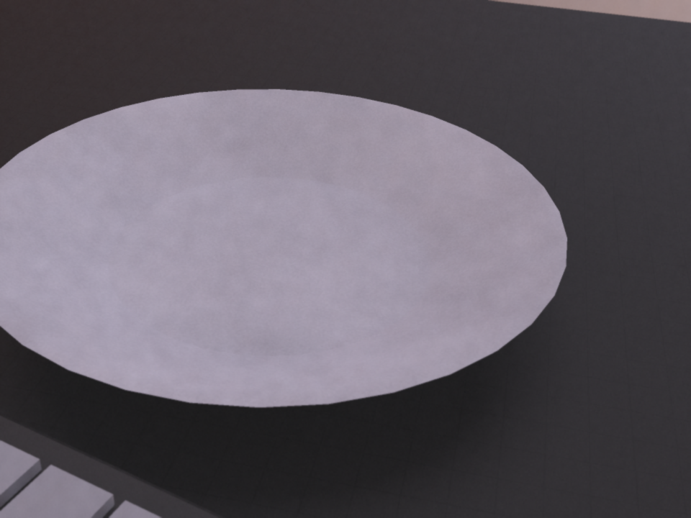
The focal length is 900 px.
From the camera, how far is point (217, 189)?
30.8cm

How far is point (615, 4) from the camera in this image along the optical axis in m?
2.793

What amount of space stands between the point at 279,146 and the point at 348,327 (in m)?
0.100

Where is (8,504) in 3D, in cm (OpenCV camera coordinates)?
(-6.5, 4.8, 17.5)

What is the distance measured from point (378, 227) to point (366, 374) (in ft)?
0.287

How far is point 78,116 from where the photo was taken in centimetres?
35.9

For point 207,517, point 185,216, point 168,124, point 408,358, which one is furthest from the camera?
point 168,124

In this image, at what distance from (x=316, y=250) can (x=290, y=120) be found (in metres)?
0.071

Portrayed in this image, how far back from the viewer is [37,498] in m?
0.176

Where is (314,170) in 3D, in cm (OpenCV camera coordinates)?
(-1.1, -3.2, 31.8)

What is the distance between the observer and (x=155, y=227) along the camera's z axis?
0.936ft

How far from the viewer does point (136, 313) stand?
0.814 feet

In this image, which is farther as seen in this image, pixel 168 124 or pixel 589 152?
pixel 589 152

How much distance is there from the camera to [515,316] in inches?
8.98

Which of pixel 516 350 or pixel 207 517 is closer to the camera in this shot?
pixel 207 517

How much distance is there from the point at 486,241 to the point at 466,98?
0.137m

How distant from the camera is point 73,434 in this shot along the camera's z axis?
214 millimetres

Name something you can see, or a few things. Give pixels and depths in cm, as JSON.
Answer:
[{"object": "plate", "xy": [271, 247], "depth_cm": 27.9}]
